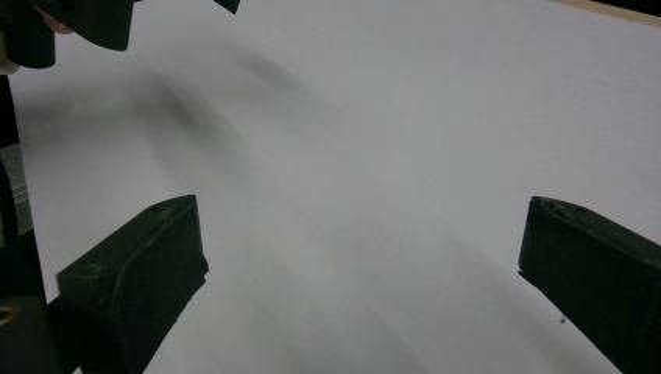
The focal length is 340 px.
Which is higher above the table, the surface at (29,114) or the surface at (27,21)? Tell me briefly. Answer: It's the surface at (27,21).
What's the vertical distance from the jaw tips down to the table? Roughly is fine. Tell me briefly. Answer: The tips are 5 centimeters up.
